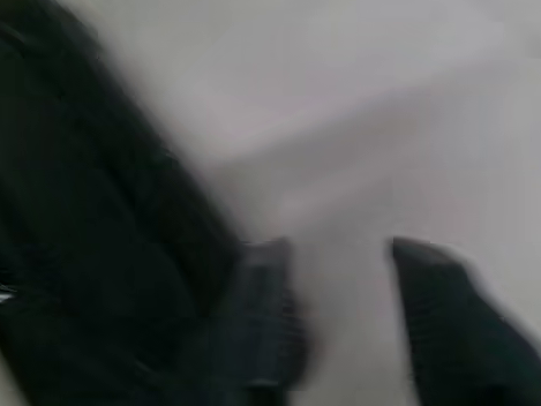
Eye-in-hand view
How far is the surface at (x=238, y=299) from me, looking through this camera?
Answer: 68 millimetres
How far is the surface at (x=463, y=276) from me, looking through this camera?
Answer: 76 millimetres
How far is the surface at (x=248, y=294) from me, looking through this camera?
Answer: 70 millimetres
